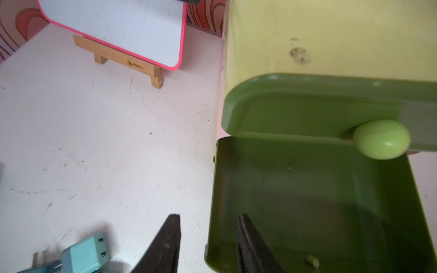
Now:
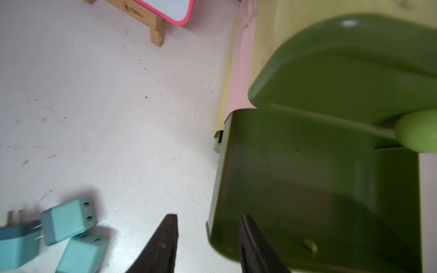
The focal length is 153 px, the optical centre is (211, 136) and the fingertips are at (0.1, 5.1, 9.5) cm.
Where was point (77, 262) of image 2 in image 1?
out of view
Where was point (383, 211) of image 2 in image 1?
[388, 216]
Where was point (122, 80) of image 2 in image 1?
[129, 122]
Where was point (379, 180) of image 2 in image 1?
[377, 185]
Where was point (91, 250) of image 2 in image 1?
out of view
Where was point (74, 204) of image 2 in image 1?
[90, 240]
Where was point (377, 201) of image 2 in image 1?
[380, 207]
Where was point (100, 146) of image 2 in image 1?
[113, 183]
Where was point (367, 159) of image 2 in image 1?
[362, 167]
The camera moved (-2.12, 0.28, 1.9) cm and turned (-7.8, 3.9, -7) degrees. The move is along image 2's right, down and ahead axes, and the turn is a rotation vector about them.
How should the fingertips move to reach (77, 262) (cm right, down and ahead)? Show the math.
Match in image 1: out of view, so can't triangulate
Depth ≈ 18.3 cm
Right of the camera ≈ -16.1 cm
Down from the camera ≈ 14.1 cm
From the fingertips = (right, down, depth) - fingertips = (-16.1, 14.1, 18.3) - (0.1, 5.1, 9.5) = (-16.2, 9.0, 8.8) cm
Would closing now pinch that exact spot? no
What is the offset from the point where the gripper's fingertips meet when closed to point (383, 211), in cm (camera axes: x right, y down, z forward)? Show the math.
Match in image 1: (388, 216)
Lens distortion: small
With the camera's turn undone = (388, 216) rotated by (7.8, -3.9, 7) degrees = (347, 204)
Parallax in x = 347 - 383 = -36 px
Pixels from centre = 347 - 211 = 136 px
Depth = (focal length × move right - pixels from centre × move ahead) / parallax = (153 × (-2.12) - 136 × 1.9) / (-36) = (-324.36 - 258.4) / (-36) = -582.76 / (-36) = 16.2 cm
Right of the camera ≈ 18.2 cm
Down from the camera ≈ 7.5 cm
From the fingertips = (right, down, depth) - fingertips = (18.2, 7.5, 16.2) - (0.1, 5.1, 9.5) = (18.1, 2.4, 6.7) cm
Would closing now pinch that exact spot? no
